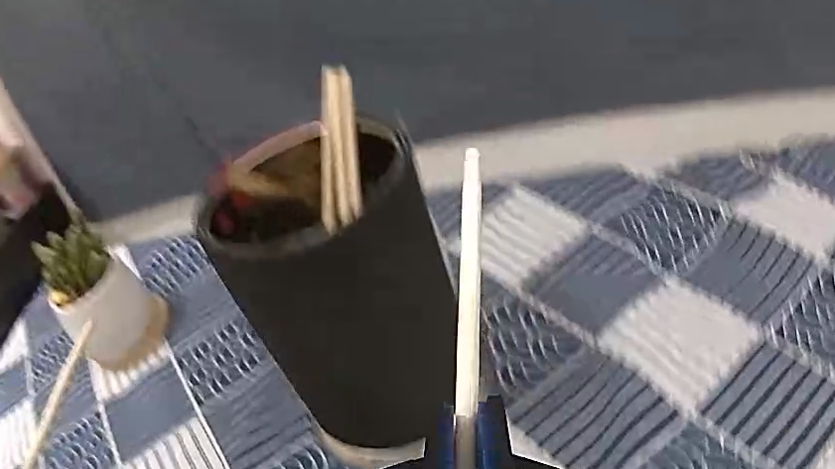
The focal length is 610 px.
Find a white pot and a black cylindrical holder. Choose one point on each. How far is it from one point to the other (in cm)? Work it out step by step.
White pot: at (125, 312), depth: about 43.2 cm
Black cylindrical holder: at (351, 308), depth: about 25.7 cm
Difference in the image plane: about 21.5 cm
Depth difference = 43.2 - 25.7 = 17.5 cm
Distance = sqrt(difference in the image plane^2 + depth difference^2) = sqrt(21.5^2 + 17.5^2) = 27.7 cm
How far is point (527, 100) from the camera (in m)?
0.525
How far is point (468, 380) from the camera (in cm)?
13.1
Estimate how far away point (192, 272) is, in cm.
52.3
